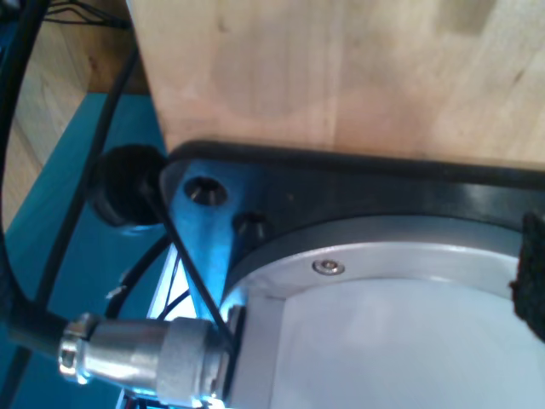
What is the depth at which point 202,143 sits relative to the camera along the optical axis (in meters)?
0.12

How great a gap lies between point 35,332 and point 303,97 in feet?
0.35

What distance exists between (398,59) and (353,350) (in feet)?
0.22

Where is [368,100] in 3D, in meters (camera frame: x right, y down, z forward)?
(0.020, -0.022, 0.107)

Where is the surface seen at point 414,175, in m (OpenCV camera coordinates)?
(0.032, -0.007, 0.116)

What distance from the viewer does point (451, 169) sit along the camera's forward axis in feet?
0.38

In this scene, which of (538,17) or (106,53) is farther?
(106,53)

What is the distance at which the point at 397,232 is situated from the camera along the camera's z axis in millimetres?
124

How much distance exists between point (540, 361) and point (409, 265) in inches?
1.51

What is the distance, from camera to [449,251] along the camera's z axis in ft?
0.41

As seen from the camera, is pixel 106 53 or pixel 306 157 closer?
pixel 306 157

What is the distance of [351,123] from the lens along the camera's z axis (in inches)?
4.42

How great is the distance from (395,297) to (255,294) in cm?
4.2

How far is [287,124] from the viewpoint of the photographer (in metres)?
0.12

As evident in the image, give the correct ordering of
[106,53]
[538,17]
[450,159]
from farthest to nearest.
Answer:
[106,53] > [450,159] > [538,17]

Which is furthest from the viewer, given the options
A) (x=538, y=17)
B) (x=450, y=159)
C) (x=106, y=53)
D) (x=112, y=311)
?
(x=106, y=53)

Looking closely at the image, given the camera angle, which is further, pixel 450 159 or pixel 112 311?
pixel 112 311

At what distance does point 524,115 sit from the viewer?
0.10 meters

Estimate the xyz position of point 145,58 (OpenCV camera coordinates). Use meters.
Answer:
(-0.026, -0.030, 0.106)

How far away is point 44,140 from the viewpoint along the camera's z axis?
135.4 cm

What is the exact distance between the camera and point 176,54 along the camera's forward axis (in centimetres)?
10.5

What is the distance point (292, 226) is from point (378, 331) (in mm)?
34
